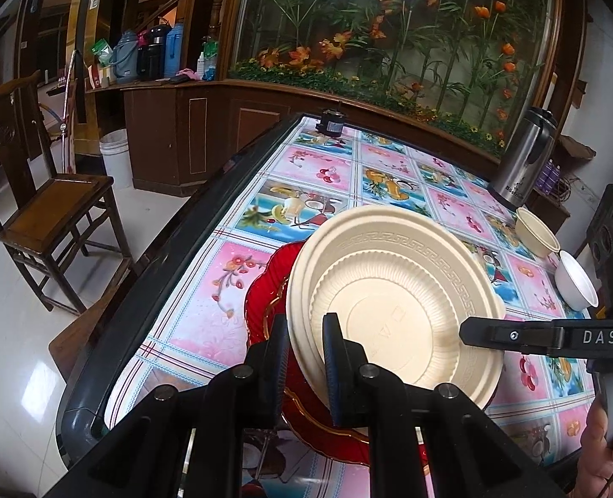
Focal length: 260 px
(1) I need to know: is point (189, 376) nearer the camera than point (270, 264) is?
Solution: Yes
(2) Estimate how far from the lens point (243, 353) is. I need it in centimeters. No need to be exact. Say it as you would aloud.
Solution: Eighteen centimetres
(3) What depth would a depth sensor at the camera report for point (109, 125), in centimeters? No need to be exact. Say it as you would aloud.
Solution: One hundred thirty-four centimetres
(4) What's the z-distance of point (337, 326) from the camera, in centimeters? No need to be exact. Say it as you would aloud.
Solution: Eleven centimetres
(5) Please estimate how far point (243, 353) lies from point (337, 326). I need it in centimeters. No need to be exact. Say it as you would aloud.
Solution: Eleven centimetres
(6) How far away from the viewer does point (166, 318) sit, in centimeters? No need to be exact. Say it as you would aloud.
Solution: Eighteen centimetres
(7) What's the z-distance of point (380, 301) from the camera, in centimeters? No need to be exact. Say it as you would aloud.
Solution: Eighteen centimetres
